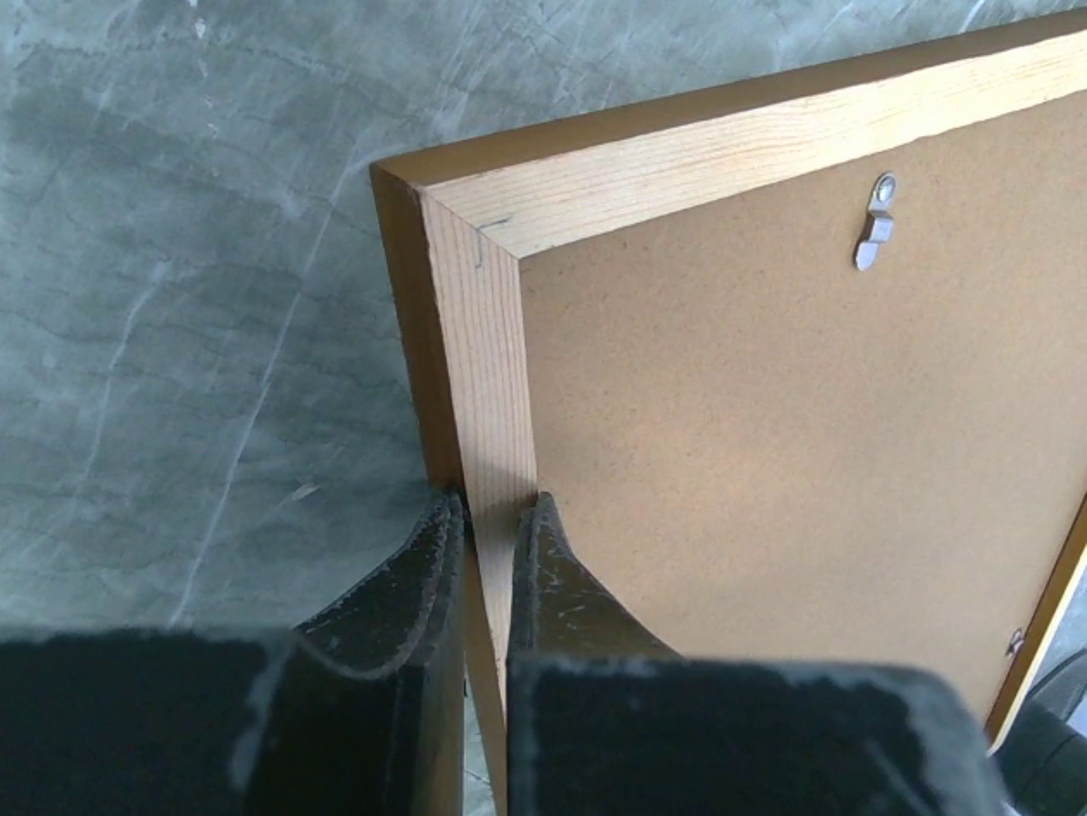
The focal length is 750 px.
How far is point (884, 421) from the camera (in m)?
0.223
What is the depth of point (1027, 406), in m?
0.274
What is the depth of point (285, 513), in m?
0.142
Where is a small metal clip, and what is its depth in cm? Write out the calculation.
Position in the image: (877, 213)
Endpoints: (866, 269), (892, 175)
Span in pixels = √((892 - 866)² + (269 - 175)²) = 98 px
Physical span ≈ 2.2 cm
Depth = focal length · physical span / span in pixels = 750 · 2.2 / 98 = 16.8 cm
